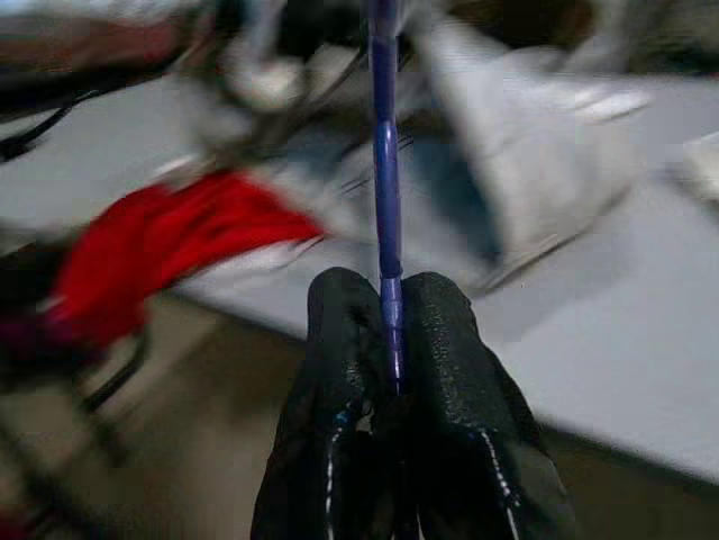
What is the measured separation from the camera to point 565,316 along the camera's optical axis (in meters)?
0.259

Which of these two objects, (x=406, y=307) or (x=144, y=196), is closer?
(x=406, y=307)

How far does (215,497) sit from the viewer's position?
2.848ft

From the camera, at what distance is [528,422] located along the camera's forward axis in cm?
6.3

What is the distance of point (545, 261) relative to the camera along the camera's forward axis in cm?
30.0

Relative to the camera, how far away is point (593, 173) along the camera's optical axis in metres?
0.314

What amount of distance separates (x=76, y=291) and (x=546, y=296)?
0.302 m

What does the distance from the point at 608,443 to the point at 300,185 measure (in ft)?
0.829

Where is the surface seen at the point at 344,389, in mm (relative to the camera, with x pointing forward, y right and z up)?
(60, -2, -16)

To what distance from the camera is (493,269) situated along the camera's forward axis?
277 mm

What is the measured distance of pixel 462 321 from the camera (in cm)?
7.8

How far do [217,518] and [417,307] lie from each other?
922 millimetres

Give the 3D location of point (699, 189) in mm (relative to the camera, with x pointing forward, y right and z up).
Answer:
(371, 276, 63)

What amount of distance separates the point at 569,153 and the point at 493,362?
0.985ft

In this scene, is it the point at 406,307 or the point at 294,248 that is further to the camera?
the point at 294,248

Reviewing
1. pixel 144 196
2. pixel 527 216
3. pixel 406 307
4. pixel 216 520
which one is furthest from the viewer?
pixel 216 520

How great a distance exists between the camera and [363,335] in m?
0.073

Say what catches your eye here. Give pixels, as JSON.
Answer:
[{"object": "thin blue hanger", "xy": [385, 146]}]
